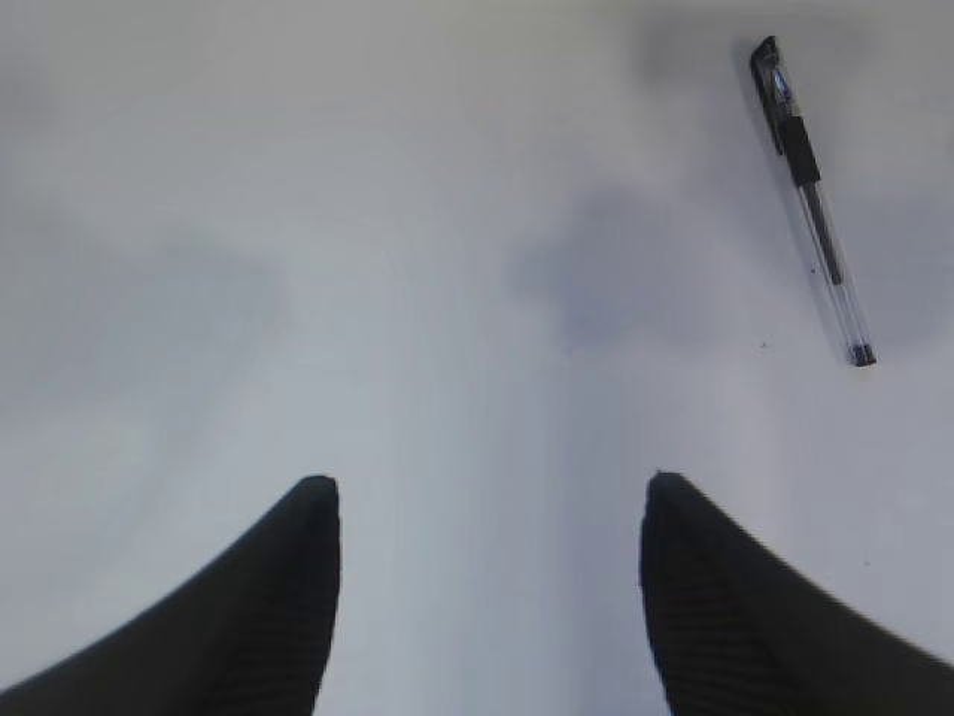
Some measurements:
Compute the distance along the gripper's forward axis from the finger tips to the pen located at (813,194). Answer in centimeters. 22.5 cm.
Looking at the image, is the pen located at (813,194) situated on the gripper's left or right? Right.
